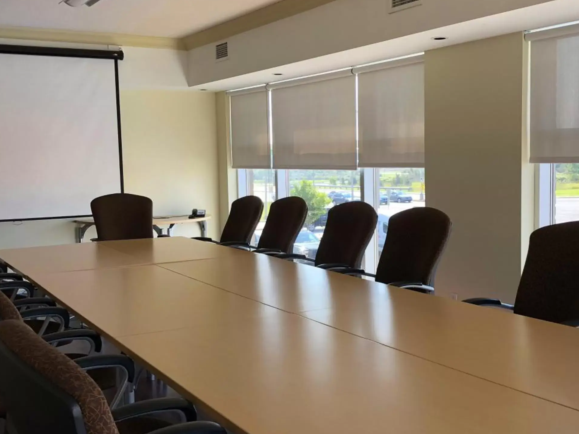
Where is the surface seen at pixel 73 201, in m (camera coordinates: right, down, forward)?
(-2.26, -0.16, 7.52)

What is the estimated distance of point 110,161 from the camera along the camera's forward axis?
767cm

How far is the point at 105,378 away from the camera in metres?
2.97

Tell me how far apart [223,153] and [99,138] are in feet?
5.32

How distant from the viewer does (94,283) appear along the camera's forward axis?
3.63 m

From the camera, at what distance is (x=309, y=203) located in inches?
305

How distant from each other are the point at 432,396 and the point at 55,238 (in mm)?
6614

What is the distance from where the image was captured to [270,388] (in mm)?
1894

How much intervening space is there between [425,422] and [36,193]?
6429 mm

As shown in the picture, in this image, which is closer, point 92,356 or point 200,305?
point 92,356

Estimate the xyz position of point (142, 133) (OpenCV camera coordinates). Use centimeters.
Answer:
(-167, -95, 813)

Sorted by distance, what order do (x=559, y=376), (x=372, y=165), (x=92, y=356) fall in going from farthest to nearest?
(x=372, y=165) > (x=92, y=356) > (x=559, y=376)

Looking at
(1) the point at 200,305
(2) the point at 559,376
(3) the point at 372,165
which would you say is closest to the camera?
(2) the point at 559,376

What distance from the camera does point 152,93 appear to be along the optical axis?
8.20m

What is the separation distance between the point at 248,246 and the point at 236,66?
2422mm

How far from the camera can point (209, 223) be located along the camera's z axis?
8749 millimetres

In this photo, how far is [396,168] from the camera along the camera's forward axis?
625 cm

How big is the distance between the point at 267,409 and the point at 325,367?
14.7 inches

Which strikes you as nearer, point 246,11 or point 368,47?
point 368,47

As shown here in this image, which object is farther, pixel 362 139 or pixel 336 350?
pixel 362 139

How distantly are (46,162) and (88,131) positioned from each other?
55 cm

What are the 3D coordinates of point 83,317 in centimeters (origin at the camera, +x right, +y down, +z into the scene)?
(-83, 41, 289)

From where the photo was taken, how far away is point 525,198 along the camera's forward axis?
4.88 metres
